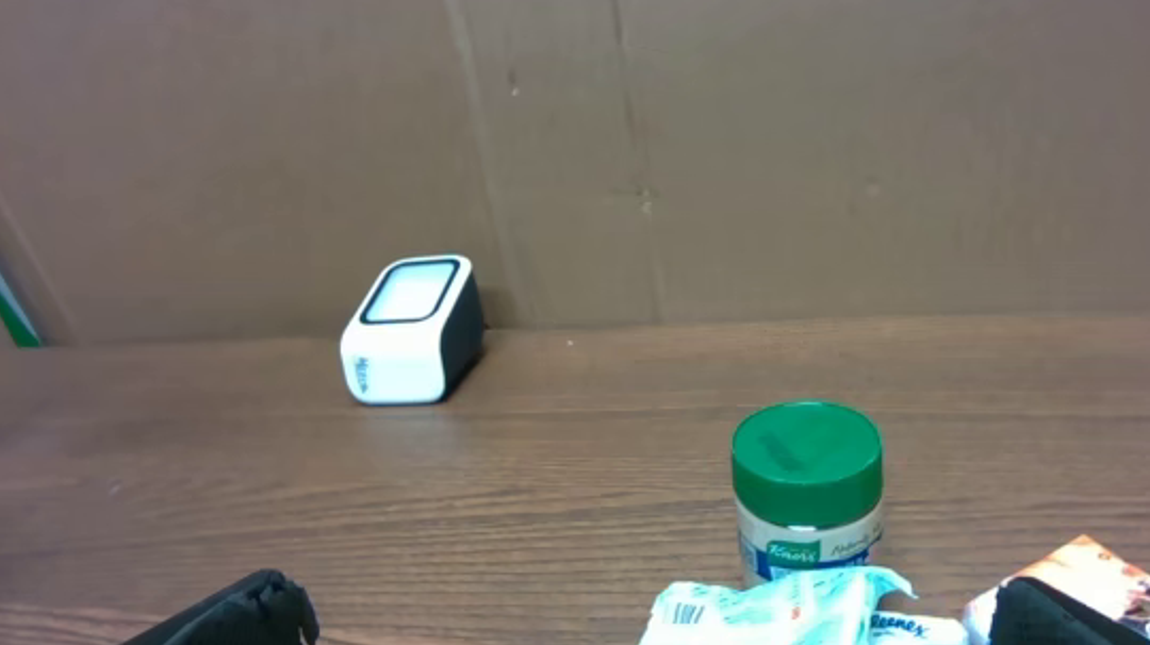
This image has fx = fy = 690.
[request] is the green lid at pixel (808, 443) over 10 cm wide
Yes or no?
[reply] no
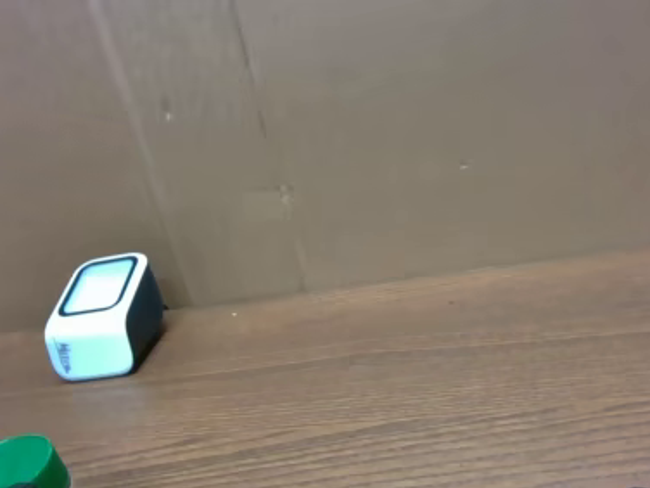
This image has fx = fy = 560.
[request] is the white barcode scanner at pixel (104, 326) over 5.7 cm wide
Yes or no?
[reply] yes
